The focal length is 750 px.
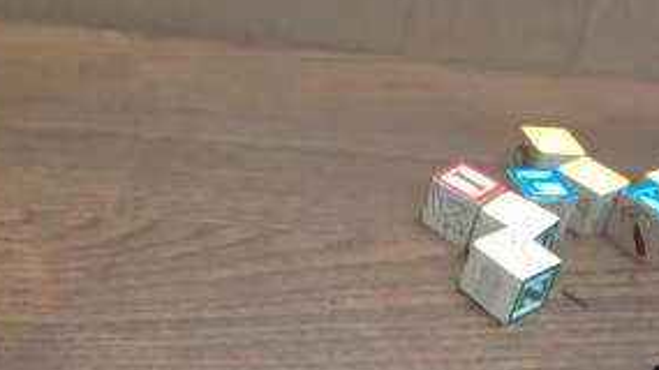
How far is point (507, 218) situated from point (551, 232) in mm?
24

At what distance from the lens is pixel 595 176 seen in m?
0.451

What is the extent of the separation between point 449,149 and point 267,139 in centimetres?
12.3

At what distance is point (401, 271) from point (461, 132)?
0.567 ft

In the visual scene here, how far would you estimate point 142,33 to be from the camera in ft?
1.976

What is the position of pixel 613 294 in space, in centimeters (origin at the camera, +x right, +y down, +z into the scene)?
(14.4, 5.6, 41.3)

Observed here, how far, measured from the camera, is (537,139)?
480 mm

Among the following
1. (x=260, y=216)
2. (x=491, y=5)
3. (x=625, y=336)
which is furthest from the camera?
(x=491, y=5)

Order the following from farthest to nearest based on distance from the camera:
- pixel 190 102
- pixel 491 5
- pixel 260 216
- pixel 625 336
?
pixel 491 5
pixel 190 102
pixel 260 216
pixel 625 336

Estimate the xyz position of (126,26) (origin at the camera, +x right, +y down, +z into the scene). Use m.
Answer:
(-0.170, -0.132, 0.606)

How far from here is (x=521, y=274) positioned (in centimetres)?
36.4

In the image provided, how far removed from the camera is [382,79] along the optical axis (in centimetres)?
59.1

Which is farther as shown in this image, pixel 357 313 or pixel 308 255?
pixel 308 255

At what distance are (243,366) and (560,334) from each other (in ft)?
0.511

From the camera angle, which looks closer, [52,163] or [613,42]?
[52,163]

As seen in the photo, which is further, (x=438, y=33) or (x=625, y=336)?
(x=438, y=33)

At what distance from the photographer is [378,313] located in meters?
0.367

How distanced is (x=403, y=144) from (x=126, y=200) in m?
0.194

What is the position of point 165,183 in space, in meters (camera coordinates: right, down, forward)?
(-0.095, -0.001, 0.427)

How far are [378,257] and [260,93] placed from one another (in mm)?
187

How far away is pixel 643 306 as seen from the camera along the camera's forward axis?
0.408m

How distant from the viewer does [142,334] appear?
328mm

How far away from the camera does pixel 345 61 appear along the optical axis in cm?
61.0
